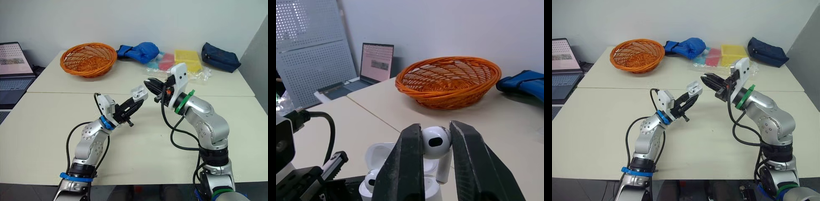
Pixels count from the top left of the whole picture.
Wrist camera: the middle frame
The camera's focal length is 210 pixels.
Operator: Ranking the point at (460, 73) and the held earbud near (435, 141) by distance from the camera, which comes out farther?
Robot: point at (460, 73)
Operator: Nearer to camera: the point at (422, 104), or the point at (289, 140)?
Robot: point at (289, 140)
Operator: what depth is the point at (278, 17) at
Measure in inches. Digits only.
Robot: 49.9
